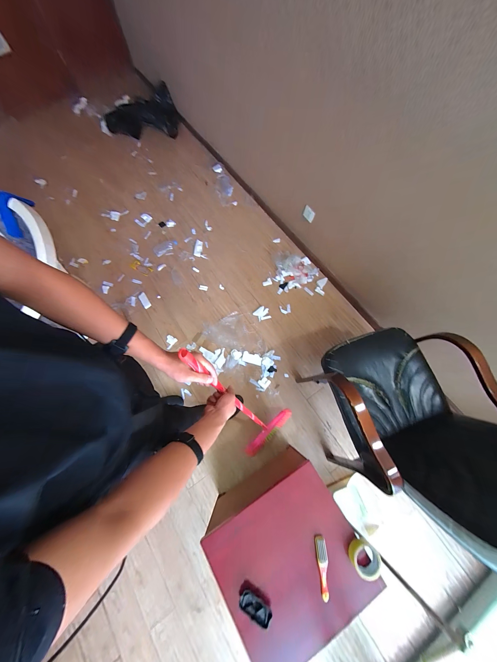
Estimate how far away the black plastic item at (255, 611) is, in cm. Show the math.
Edge pixels: (239, 595), (270, 620)
Physical span ≈ 13.2 cm
Span in the image = √((270 − 239)² + (620 − 595)²) = 40 px
Focal length ≈ 220 px
Distance from the camera = focal length × physical span / span in the image = 220 × 13.2 / 40 = 72.6 cm
